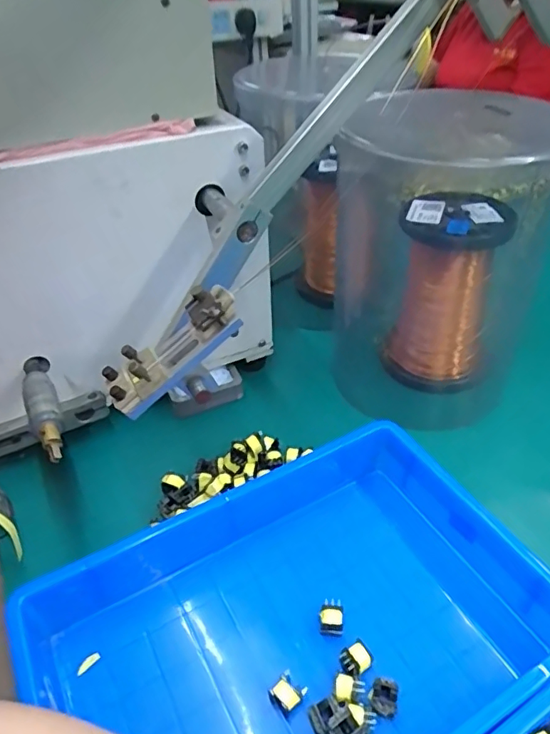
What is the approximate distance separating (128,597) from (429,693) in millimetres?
251

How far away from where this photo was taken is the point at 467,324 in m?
0.620

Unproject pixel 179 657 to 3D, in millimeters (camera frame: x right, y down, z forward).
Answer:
(-75, 228, 417)

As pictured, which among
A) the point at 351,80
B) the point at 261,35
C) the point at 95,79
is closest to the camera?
the point at 351,80

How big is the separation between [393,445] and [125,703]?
1.021 feet

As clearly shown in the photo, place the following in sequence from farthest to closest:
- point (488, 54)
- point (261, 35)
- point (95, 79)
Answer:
point (488, 54)
point (261, 35)
point (95, 79)

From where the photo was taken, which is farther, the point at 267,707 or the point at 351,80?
the point at 351,80

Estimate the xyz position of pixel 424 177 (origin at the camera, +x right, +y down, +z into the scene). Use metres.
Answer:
(0.169, -0.215, 0.601)

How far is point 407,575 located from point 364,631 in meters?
0.068

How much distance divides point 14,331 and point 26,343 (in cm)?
1.8

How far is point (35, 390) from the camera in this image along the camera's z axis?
491 mm

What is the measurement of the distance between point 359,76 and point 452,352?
1.084 ft

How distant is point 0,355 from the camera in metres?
0.516

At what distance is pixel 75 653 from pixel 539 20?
60.7 cm

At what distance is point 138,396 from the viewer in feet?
1.431

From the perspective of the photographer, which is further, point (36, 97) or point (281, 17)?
point (281, 17)

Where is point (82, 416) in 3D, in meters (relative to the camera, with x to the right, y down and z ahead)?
(-0.210, 0.054, 0.581)

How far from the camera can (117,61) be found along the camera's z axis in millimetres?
495

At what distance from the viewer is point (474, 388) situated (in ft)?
2.097

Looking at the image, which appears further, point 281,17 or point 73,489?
point 281,17

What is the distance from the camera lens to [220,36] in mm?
902

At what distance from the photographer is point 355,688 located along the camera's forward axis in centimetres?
38.0

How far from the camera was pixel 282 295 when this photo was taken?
2.729ft
